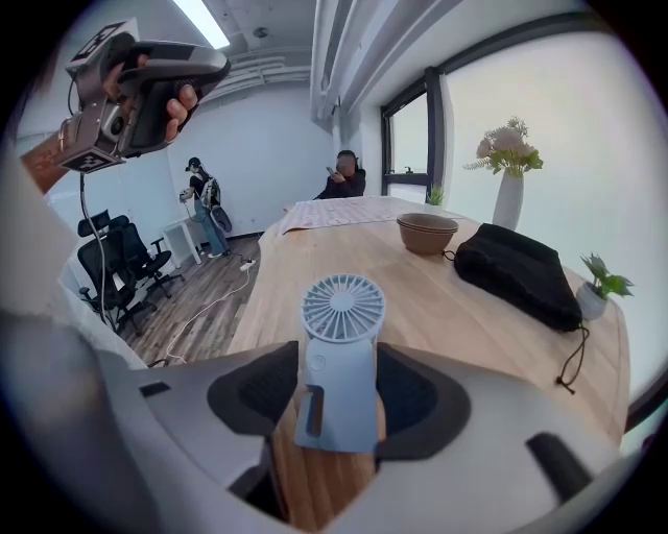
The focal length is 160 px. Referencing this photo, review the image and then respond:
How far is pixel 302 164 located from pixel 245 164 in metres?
1.029

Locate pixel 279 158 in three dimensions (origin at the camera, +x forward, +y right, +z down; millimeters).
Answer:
(2368, -1007, -1905)

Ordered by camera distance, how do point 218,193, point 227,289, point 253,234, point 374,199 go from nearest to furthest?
1. point 374,199
2. point 227,289
3. point 218,193
4. point 253,234

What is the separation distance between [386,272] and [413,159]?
1.666 m

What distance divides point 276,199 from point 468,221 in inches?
117.33

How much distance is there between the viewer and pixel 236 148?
84.45 inches

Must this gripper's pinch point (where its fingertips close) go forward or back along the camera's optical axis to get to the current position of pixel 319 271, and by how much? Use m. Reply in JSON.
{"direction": "forward", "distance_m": 0.148}

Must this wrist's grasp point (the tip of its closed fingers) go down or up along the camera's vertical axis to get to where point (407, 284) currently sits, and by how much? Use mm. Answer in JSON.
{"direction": "up", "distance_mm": 29}

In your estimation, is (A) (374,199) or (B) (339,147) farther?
(B) (339,147)

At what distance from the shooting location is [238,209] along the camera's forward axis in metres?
2.700

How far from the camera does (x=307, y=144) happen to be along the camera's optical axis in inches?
91.46

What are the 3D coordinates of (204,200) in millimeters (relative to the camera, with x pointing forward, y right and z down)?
(1907, -2034, -1013)

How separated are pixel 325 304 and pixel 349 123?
287.3 cm

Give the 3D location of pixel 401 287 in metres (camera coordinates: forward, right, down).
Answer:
(0.204, 0.087, 0.028)

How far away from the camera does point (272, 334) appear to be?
15.0 centimetres

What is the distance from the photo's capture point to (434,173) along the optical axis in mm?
976

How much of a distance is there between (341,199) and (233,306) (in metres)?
1.301

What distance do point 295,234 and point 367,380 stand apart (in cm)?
42.5

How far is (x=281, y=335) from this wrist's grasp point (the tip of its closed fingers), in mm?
67

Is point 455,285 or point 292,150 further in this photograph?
point 292,150

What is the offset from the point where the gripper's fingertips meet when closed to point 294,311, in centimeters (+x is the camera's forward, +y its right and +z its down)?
(7.3, -4.2, -0.1)

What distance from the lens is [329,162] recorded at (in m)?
2.528

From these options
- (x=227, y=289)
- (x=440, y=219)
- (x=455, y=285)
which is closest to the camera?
(x=455, y=285)

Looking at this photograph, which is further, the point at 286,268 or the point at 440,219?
the point at 440,219

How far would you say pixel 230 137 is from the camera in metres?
2.016

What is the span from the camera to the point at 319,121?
2150mm

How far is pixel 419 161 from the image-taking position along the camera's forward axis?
123.8 cm
